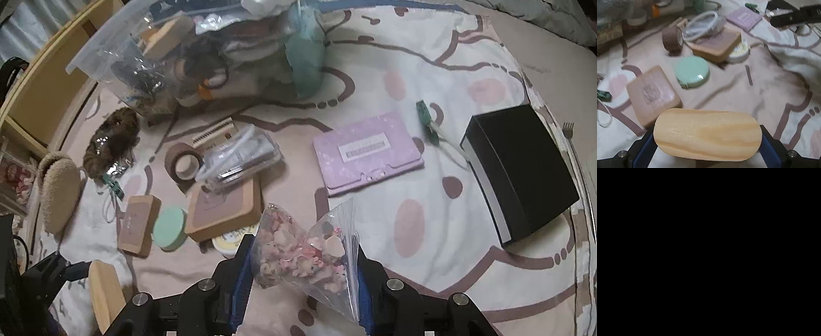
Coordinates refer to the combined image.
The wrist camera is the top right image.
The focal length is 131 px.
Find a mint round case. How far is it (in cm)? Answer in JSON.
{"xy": [692, 72], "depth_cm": 18.2}
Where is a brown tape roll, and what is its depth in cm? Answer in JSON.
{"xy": [672, 39], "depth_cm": 19.0}
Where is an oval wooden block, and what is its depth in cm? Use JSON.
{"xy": [707, 134], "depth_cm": 8.9}
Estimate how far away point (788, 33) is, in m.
0.279
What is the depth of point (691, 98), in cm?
17.4
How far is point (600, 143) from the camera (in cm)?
13.5
